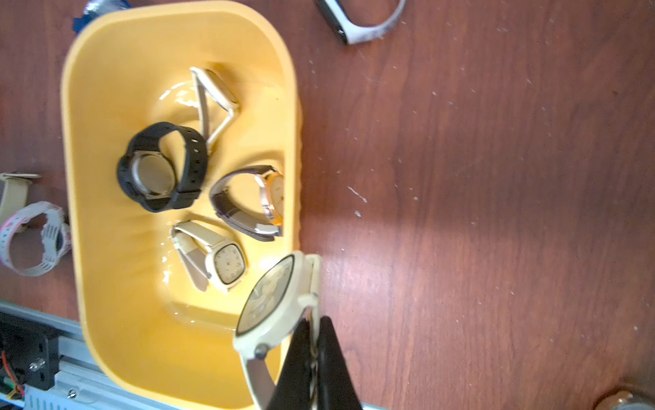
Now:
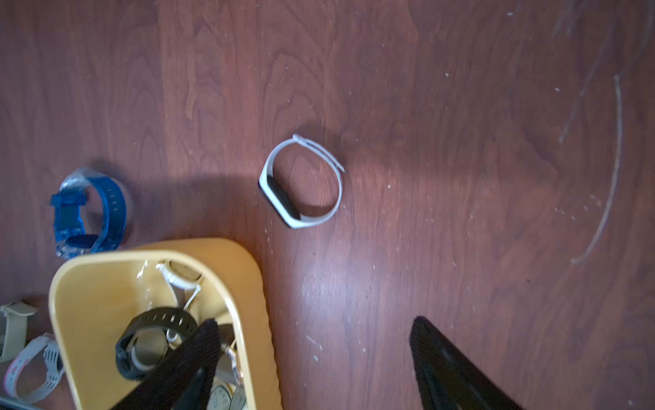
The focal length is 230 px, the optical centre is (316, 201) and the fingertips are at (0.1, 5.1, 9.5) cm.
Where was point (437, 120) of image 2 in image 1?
out of view
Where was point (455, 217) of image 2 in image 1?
[531, 25]
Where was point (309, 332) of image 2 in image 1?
[352, 182]
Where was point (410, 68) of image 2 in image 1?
out of view
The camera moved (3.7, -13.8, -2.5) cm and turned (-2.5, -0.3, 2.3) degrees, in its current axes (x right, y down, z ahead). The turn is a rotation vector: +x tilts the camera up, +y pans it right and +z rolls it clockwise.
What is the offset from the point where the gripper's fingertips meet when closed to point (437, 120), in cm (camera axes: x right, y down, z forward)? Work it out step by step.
Match in image 1: out of view, so can't triangulate
Depth by eye ≈ 16.9 cm
Right of the camera ≈ 8.9 cm
Down from the camera ≈ -5.5 cm
Offset = (right, down, depth) − fingertips = (8.9, -5.5, 16.9) − (0.1, 5.1, 9.5) = (8.8, -10.6, 7.4) cm
Between the fingers? no
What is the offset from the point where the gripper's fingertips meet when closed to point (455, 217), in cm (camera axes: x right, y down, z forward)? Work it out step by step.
Match in image 1: (531, 25)
Lens distortion: small
With the camera's turn undone = (531, 25) rotated by (2.5, 0.3, -2.3) degrees = (533, -1)
Disparity in y = -1 − 217 = -218 px
Pixels from centre = -1 − 201 = -202 px
Depth = (focal length × move down − pixels from centre × move ahead) ÷ disparity = (230 × (-13.8) − (-202) × (-2.5)) ÷ (-218) = (-3174 − 505) ÷ (-218) = -3679 ÷ (-218) = 16.9 cm
Right of the camera = (x − centre x) × depth ÷ focal length = (455 − 316) × 16.9 ÷ 230 = 10.2 cm
Down from the camera = (y − centre y) × depth ÷ focal length = (217 − 201) × 16.9 ÷ 230 = 1.2 cm
Offset = (right, down, depth) − fingertips = (10.2, 1.2, 16.9) − (0.1, 5.1, 9.5) = (10.1, -3.9, 7.4) cm
Between the fingers? no
